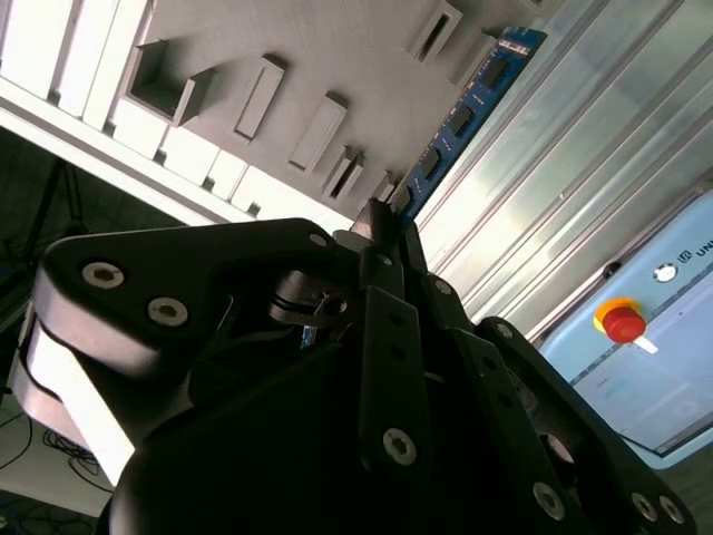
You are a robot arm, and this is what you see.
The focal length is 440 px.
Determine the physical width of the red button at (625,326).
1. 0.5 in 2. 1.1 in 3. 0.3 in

2.

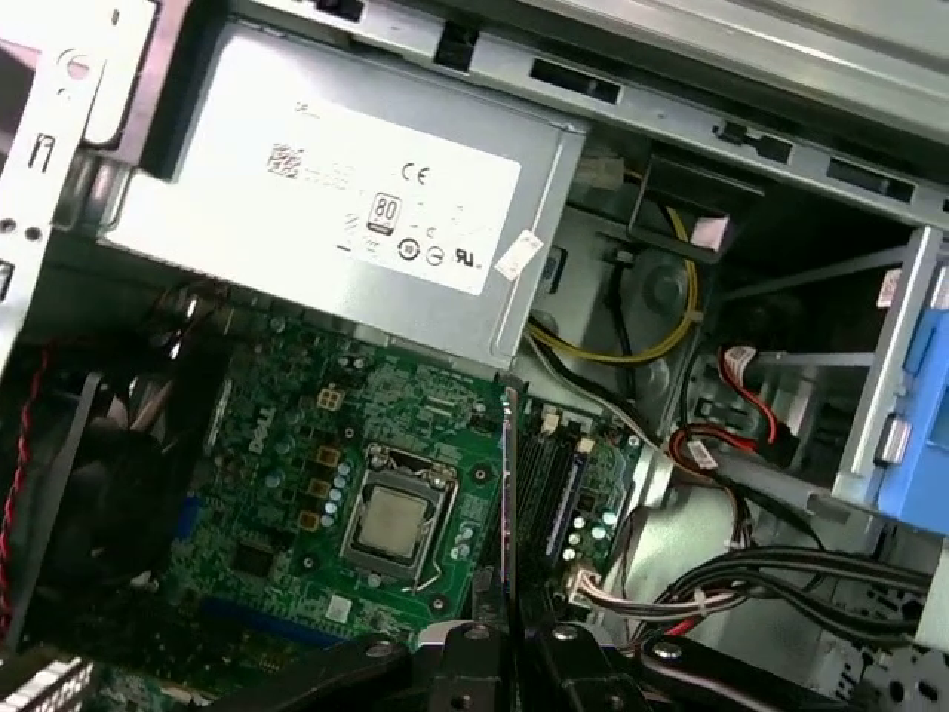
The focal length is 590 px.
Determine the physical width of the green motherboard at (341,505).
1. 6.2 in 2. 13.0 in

1.

